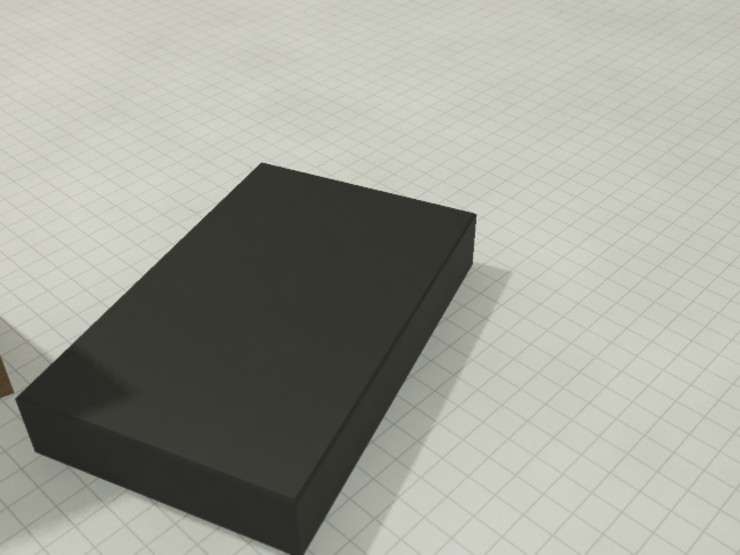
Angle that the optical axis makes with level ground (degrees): 39
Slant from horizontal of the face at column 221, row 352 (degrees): 0
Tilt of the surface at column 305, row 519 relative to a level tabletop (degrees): 90
